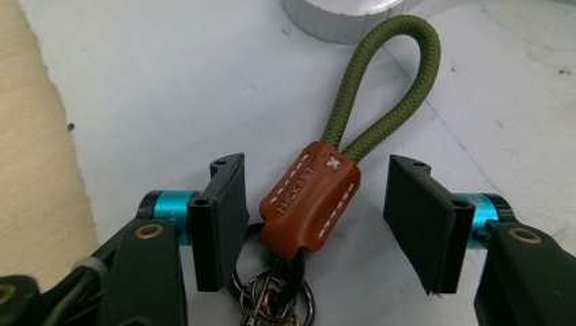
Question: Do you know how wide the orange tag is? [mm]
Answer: 23 mm.

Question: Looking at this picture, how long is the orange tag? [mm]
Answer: 39 mm.

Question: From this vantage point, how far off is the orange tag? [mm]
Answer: 95 mm.

